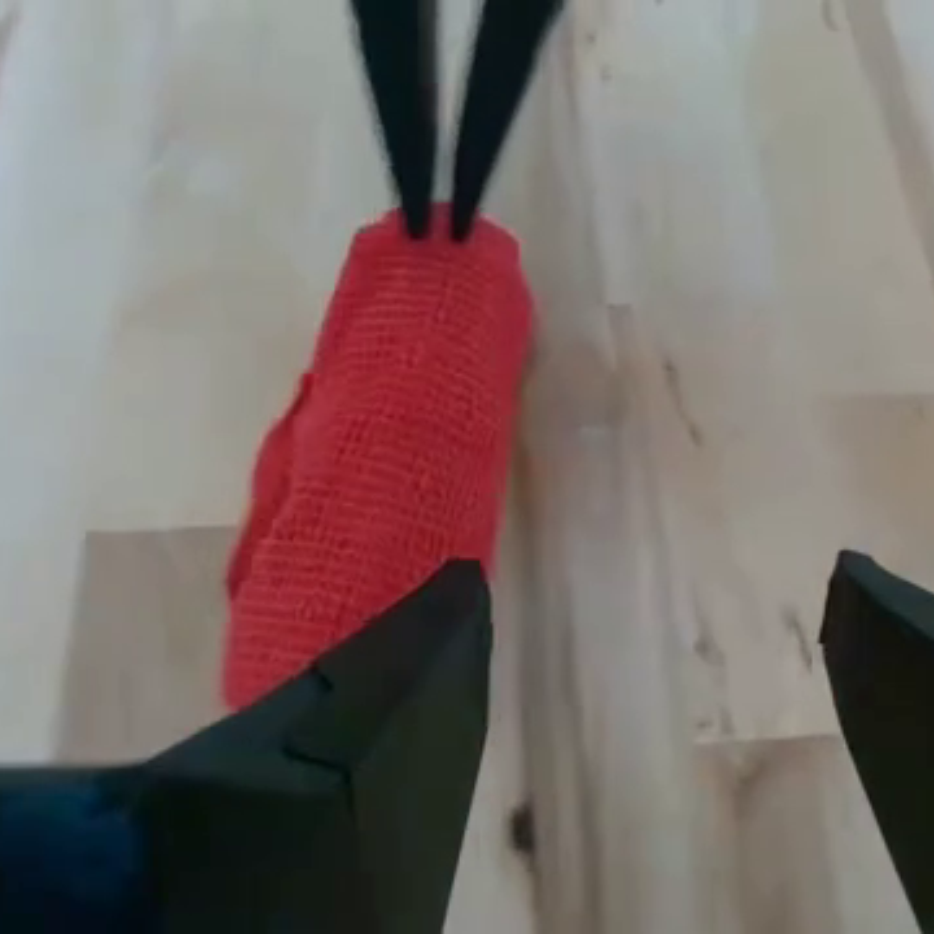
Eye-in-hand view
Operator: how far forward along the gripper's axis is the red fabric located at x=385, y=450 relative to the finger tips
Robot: around 0.036 metres
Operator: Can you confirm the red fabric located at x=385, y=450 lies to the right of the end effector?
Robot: no
